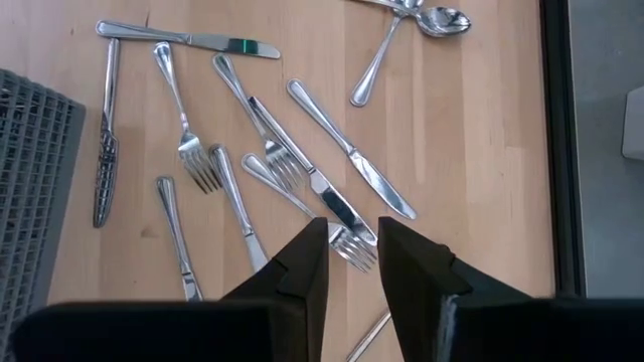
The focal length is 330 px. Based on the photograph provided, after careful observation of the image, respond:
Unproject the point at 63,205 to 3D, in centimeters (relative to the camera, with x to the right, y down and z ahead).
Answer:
(-29.3, 2.9, 37.1)

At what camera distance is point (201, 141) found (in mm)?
384

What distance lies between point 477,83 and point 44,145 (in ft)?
1.59

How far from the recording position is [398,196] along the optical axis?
381mm

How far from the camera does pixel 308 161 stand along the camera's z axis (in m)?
0.38

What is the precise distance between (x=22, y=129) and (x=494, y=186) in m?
0.49

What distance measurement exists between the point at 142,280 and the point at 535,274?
45.2 cm

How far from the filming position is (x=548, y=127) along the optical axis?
1.276ft

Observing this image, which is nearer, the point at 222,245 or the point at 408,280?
the point at 408,280

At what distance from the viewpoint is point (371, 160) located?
0.39m

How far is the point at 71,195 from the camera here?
37.6 cm

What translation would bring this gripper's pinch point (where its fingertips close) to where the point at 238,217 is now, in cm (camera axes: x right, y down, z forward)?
(-10.4, 2.4, 26.6)

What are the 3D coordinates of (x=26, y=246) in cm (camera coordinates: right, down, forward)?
(-30.1, 6.8, 33.3)

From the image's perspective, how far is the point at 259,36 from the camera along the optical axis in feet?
1.30

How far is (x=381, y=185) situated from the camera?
1.250ft

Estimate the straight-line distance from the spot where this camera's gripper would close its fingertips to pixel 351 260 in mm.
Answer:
277

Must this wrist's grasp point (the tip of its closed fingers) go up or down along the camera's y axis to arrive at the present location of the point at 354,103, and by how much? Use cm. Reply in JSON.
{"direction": "up", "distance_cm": 11.0}

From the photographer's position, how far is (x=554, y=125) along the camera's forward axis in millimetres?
386

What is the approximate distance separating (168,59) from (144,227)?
0.20m

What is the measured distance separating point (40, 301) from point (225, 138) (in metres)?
0.27

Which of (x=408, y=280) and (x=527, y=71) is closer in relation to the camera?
(x=408, y=280)

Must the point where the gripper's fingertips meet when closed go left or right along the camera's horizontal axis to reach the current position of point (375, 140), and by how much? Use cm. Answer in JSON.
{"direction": "right", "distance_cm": 5.4}

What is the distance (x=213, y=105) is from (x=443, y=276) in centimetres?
37.1

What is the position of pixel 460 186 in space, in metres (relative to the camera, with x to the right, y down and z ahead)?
(0.164, 0.007, 0.385)
